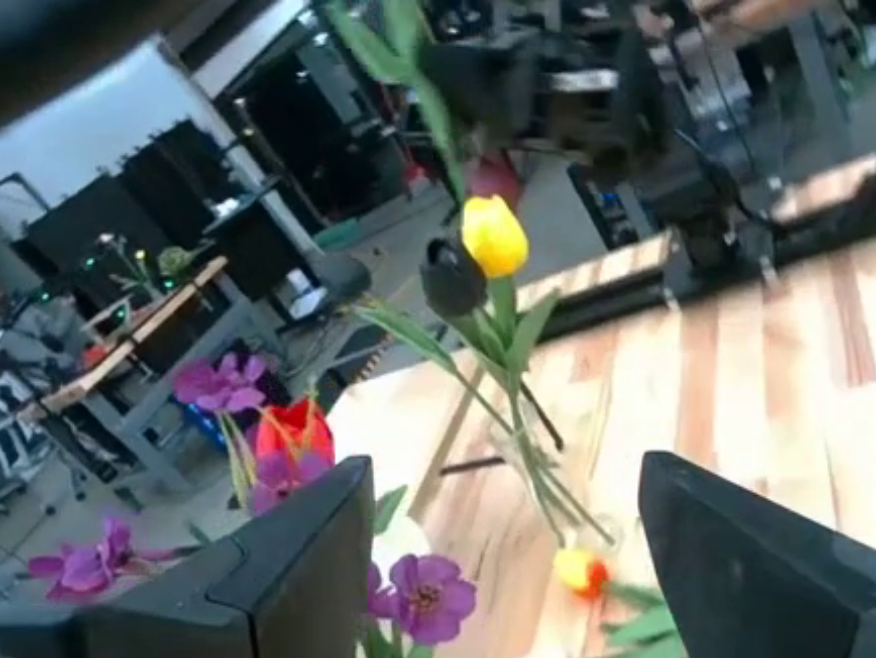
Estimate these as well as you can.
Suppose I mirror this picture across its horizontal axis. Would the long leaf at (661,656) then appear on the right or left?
Right
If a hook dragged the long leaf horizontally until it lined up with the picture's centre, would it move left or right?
Left
